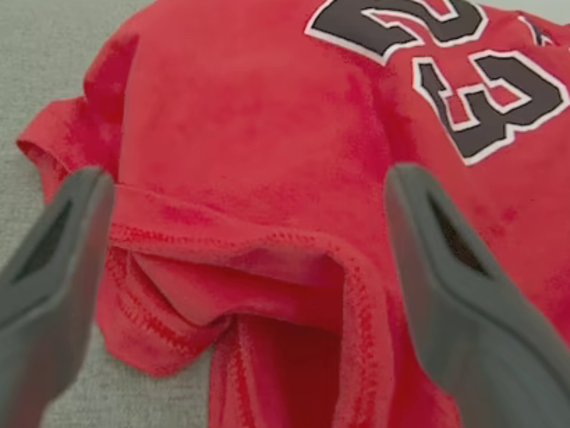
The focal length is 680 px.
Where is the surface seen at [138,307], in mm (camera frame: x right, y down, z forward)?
(-44, 27, 205)

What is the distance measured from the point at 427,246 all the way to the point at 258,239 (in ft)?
0.313

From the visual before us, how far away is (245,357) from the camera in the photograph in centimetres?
19.9

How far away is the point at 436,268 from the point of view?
0.284 ft

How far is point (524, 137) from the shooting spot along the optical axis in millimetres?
262

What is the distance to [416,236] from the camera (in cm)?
9.2

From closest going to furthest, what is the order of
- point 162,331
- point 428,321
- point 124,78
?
point 428,321 < point 162,331 < point 124,78

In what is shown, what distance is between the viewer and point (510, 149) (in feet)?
0.840

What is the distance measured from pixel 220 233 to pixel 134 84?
0.071 metres

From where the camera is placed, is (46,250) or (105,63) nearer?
(46,250)

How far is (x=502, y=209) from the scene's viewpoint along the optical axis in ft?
0.803

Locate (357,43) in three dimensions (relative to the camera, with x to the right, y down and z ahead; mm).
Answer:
(28, -65, 260)

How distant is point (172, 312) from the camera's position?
0.667 feet

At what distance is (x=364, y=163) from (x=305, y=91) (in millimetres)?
35

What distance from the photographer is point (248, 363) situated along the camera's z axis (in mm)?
198

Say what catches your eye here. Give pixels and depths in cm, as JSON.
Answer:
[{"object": "red cloth", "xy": [244, 258], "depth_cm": 18.4}]

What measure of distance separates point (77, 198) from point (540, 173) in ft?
0.667

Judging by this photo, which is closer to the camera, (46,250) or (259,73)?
(46,250)
